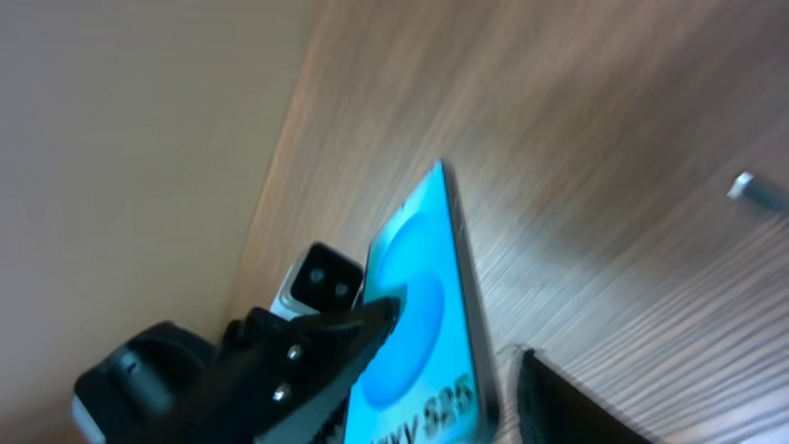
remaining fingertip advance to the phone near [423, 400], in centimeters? 1.0 cm
